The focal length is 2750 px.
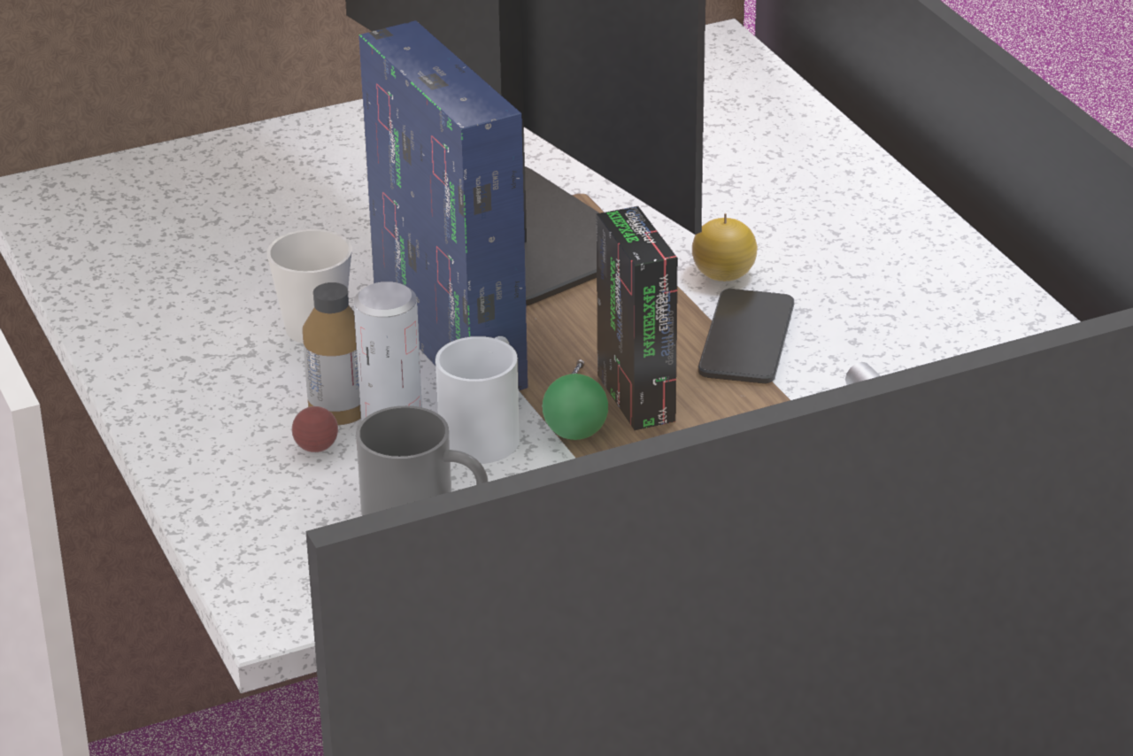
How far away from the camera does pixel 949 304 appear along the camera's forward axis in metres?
2.549

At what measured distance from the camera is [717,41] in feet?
9.858

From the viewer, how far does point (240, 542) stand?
2.257 metres

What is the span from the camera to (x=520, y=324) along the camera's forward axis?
7.871 feet

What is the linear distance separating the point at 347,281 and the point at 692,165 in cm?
34.5

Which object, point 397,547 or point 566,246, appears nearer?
point 397,547

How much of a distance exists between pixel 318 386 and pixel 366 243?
30.8 cm

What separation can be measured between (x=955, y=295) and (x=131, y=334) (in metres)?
0.763

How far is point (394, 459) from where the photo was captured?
2221 millimetres

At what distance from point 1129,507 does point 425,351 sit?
700 millimetres

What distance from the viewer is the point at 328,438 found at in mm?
2343

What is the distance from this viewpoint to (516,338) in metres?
2.405

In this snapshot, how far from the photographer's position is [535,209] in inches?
105.64

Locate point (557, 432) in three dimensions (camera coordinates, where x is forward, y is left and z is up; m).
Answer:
(2.355, 0.008, -0.047)

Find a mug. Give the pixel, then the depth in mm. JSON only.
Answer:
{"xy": [479, 397], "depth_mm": 2307}

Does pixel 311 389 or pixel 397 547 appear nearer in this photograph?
pixel 397 547

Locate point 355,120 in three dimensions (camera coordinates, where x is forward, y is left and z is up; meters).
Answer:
(2.862, 0.220, 0.267)

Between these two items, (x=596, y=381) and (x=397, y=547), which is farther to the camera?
(x=596, y=381)

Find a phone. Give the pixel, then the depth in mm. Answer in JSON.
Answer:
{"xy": [746, 335], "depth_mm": 2492}
